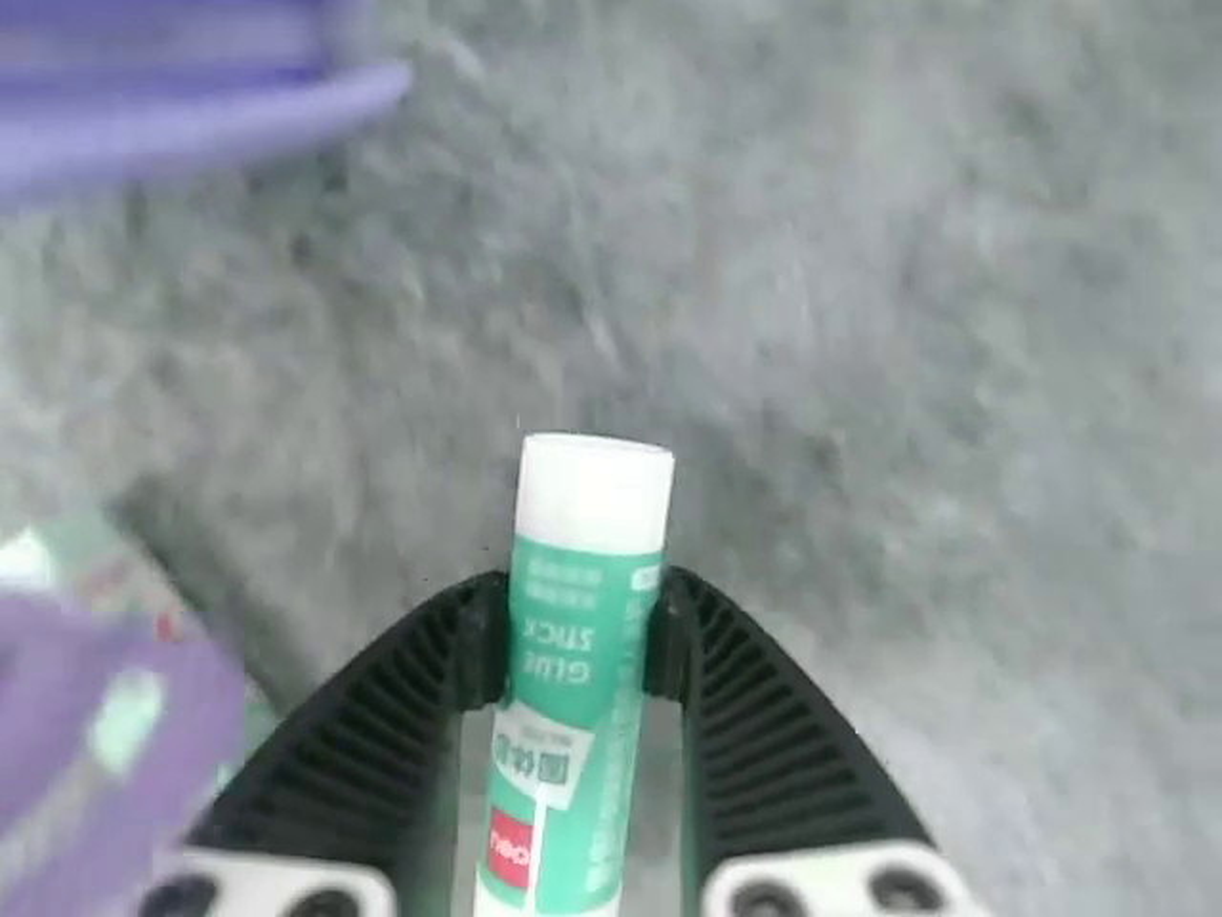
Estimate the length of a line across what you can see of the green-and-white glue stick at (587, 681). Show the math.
Real span ≈ 1.9 cm
Endpoints: (507, 673), (643, 687)
Apparent span = √((643 - 507)² + (687 - 673)²) = 137 px
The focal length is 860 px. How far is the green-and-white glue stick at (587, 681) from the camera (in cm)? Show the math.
Depth = focal length × real span / apparent span = 860 × 1.9 / 137 = 11.9 cm
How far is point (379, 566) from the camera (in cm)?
14.2
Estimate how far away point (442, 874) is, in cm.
8.6
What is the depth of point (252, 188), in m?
0.13
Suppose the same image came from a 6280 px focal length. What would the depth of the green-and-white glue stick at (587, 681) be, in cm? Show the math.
Depth = focal length × real span / apparent span = 6280 × 1.9 / 137 = 87.1 cm
